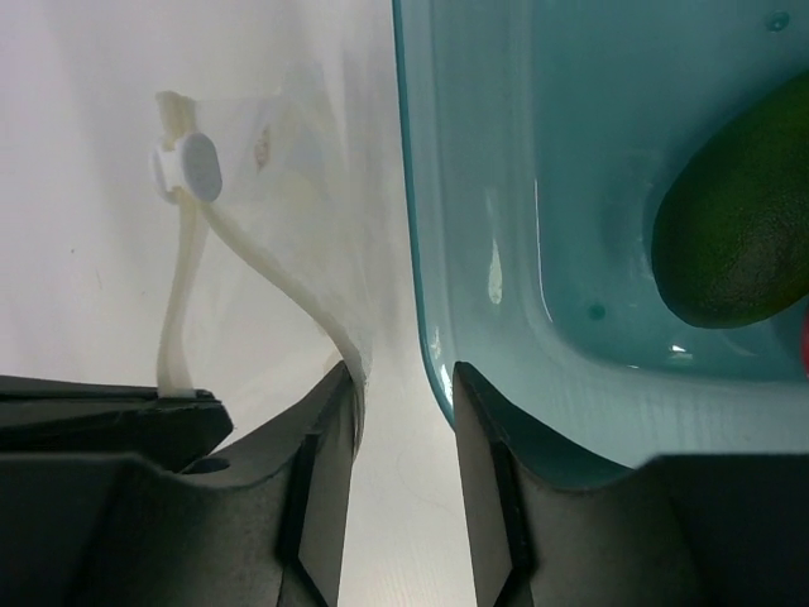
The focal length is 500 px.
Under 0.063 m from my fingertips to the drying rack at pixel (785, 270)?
This photo doesn't show any drying rack.

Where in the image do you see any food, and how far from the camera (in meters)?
(740, 233), 0.164 m

